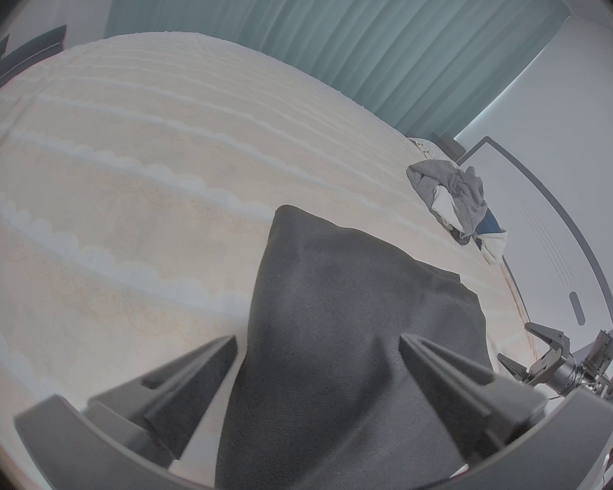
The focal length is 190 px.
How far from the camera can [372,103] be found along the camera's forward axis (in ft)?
3.843

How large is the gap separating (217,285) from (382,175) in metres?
0.346

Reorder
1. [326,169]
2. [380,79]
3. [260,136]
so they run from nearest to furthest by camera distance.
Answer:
[260,136] < [326,169] < [380,79]

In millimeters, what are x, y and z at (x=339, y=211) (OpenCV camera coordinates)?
(35, -36, 196)

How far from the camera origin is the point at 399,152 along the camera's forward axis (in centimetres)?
59.0

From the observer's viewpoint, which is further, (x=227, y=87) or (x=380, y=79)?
(x=380, y=79)

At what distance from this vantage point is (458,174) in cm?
39.9

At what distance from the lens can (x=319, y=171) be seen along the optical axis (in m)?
0.222

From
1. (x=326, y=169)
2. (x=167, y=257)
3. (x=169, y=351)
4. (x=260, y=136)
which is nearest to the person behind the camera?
(x=169, y=351)

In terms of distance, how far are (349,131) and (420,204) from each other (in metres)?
0.242

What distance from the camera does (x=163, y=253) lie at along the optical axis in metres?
0.094

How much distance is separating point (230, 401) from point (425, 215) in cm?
40.8

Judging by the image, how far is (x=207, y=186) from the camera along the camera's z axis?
13.3 cm

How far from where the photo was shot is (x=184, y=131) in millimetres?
153

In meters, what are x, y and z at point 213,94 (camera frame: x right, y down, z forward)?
(-0.142, -0.225, 0.219)

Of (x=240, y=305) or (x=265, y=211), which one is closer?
(x=240, y=305)

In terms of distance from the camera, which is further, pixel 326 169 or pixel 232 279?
pixel 326 169

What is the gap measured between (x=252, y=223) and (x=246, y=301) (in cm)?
5.8

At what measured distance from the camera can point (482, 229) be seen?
0.487 m

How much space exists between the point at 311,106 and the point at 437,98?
4.726 feet

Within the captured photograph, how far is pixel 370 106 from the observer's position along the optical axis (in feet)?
3.896

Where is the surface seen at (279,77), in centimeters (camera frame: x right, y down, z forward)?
(-8.9, -51.4, 46.1)

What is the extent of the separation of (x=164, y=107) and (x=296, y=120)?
20.2 centimetres
